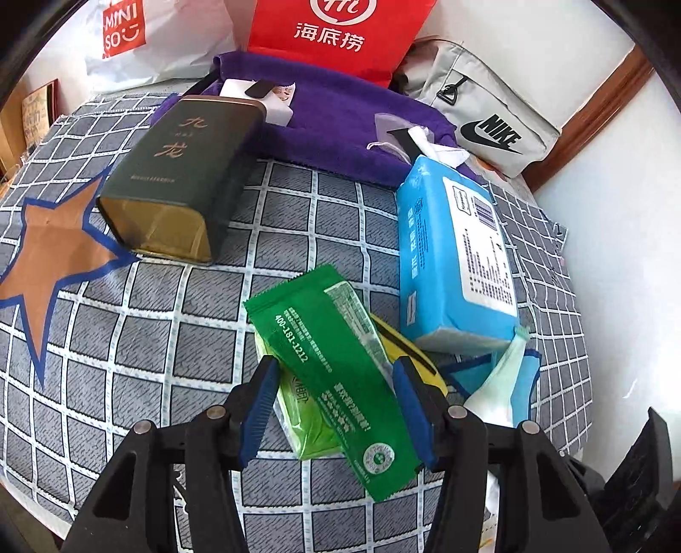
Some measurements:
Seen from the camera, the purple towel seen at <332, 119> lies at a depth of 26 cm.
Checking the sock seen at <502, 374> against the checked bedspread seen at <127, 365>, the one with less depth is the checked bedspread.
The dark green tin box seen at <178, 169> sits 11 cm from the camera.
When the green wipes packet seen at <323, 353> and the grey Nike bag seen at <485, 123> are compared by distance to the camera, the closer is the green wipes packet.
